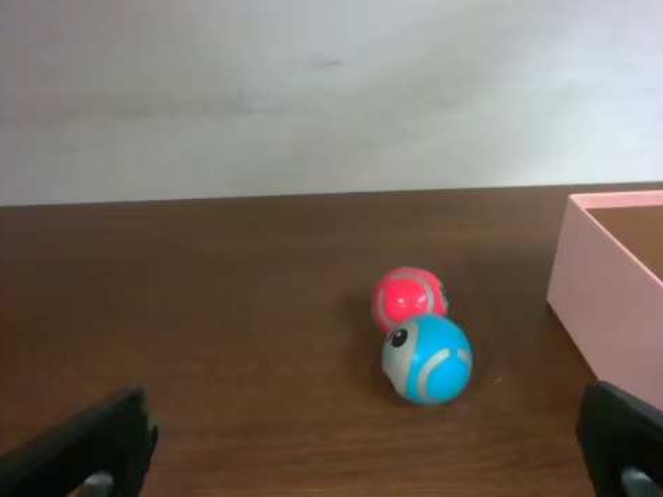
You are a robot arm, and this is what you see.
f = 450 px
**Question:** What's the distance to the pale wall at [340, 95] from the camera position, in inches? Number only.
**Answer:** 22.3

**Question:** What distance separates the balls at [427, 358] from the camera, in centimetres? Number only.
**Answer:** 27.1

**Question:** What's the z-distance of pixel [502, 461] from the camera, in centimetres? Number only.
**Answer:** 25.8

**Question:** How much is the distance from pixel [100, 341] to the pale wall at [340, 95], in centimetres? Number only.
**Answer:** 38.2

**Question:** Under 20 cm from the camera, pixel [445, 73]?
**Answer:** No.

